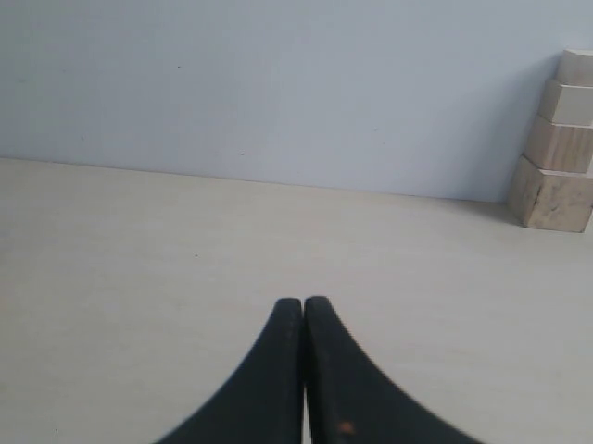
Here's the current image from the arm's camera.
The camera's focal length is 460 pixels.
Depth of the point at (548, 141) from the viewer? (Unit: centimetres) 58.9
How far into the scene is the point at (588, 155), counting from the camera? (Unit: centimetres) 58.8
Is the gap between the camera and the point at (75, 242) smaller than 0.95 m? Yes
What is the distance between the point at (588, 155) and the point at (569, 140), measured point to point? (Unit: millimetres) 35
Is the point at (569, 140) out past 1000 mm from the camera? No
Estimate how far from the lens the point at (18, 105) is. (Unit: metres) 0.681
